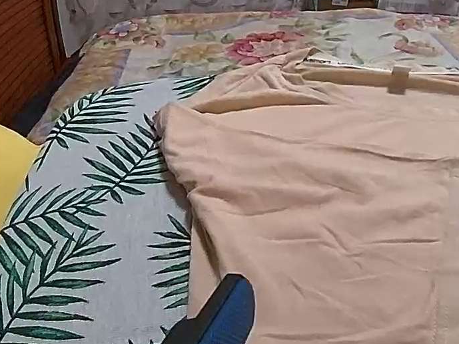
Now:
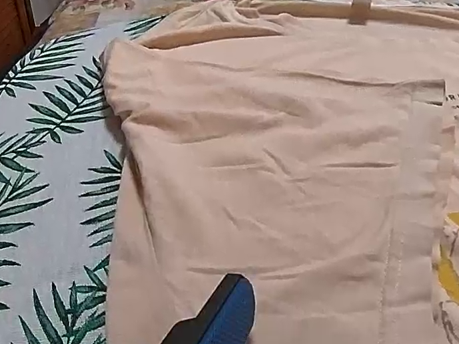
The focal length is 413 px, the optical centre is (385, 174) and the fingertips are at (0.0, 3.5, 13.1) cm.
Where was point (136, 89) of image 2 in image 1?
[194, 156]
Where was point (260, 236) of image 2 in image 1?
[322, 306]
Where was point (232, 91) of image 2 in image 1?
[287, 165]
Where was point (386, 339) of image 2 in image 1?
out of view
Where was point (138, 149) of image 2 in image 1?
[208, 221]
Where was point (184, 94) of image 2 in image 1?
[240, 164]
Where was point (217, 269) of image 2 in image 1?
[286, 335]
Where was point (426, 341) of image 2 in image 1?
out of view
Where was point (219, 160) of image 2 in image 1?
[281, 233]
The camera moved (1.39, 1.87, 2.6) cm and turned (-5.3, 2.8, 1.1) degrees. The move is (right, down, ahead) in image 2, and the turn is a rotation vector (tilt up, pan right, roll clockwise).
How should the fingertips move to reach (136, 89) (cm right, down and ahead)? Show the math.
In image 1: (194, 156)
Lens distortion: too large to triangulate
Estimated depth ≈ 19.3 cm
Right of the camera ≈ -13.7 cm
Down from the camera ≈ -4.7 cm
Offset = (right, down, depth) - fingertips = (-13.7, -4.7, 19.3) - (0.0, 3.5, 13.1) = (-13.7, -8.2, 6.2) cm
Would closing now pinch that exact spot? no
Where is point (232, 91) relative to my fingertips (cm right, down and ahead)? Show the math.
In image 1: (287, 165)
Lens distortion: too large to triangulate
Estimated depth ≈ 21.0 cm
Right of the camera ≈ -8.3 cm
Down from the camera ≈ -4.5 cm
Offset = (right, down, depth) - fingertips = (-8.3, -4.5, 21.0) - (0.0, 3.5, 13.1) = (-8.3, -8.0, 7.9) cm
Would closing now pinch that exact spot? no
